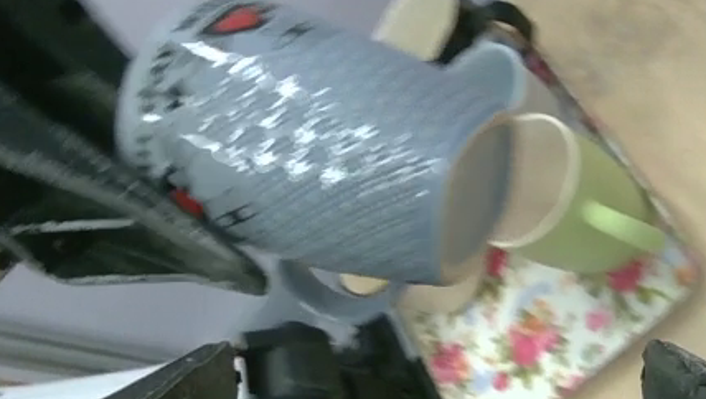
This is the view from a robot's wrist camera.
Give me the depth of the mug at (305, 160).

about 16.7 cm

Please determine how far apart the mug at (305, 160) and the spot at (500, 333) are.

about 38.2 cm

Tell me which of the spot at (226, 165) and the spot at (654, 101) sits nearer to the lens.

the spot at (226, 165)

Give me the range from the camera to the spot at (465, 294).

about 55.5 cm

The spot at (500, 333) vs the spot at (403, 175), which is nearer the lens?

the spot at (403, 175)

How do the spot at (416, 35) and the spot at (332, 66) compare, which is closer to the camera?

the spot at (332, 66)

